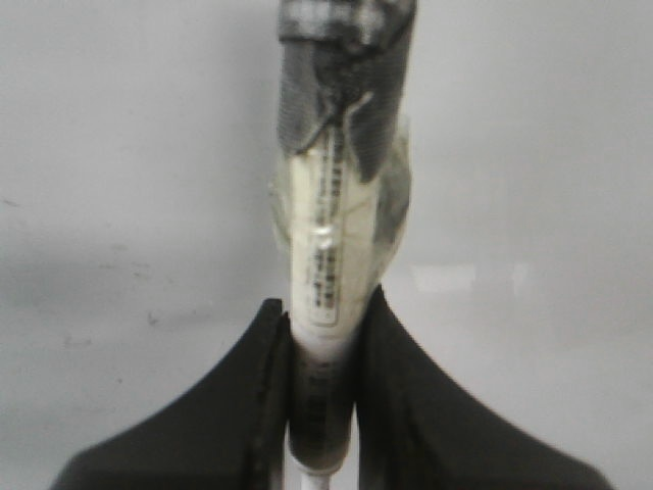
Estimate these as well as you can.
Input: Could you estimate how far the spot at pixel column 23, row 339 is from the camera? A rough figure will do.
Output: The z-distance from the camera to the spot at pixel column 23, row 339 is 164 millimeters.
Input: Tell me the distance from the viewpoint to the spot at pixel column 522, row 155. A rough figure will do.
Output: The picture puts the spot at pixel column 522, row 155 at a depth of 140 millimeters.
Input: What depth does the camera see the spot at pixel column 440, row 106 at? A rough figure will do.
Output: The range from the camera to the spot at pixel column 440, row 106 is 130 millimeters.
